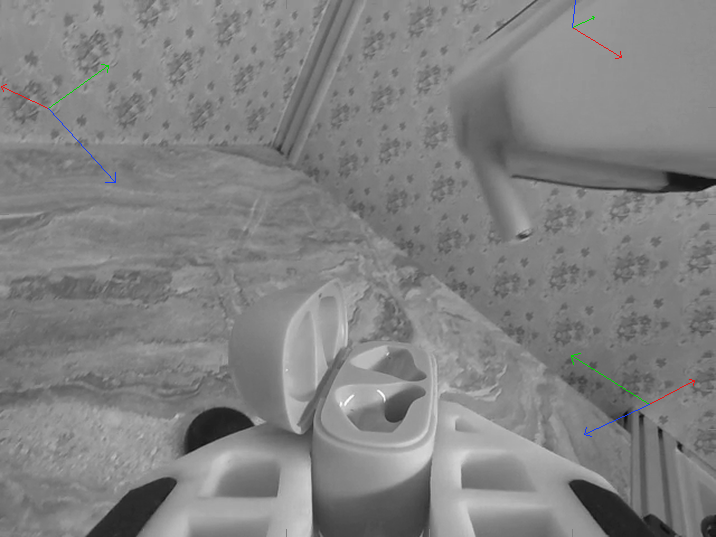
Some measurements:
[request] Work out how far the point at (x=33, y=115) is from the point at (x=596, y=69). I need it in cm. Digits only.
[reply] 59.2
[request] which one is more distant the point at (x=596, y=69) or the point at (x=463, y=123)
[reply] point at (x=463, y=123)
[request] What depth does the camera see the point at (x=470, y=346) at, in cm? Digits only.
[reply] 56.5
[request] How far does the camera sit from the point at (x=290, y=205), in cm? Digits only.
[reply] 63.8
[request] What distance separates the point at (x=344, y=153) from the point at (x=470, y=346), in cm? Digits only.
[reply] 42.6
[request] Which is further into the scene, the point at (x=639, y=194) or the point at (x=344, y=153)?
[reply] point at (x=344, y=153)
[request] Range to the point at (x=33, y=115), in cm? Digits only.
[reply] 47.9
